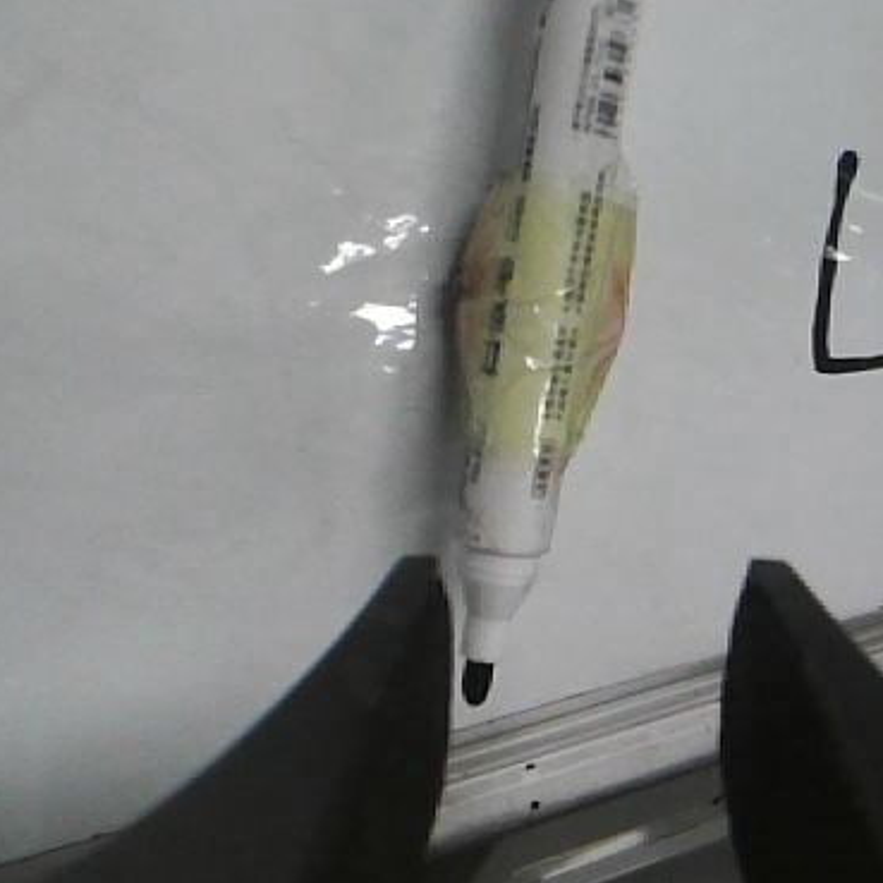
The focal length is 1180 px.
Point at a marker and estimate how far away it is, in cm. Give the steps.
Position in the image: (546, 259)
Opposite edges: (460, 270), (628, 292)
Size in pixels = sqrt((628 - 460)^2 + (292 - 270)^2) = 169 px
Actual size: about 2.7 cm
Distance = focal length * actual size / size in pixels = 1180 * 2.7 / 169 = 18.9 cm
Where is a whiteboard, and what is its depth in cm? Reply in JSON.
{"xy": [180, 46], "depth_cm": 17.4}
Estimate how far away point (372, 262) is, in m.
0.191
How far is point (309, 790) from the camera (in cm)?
7.6
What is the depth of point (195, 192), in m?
0.178
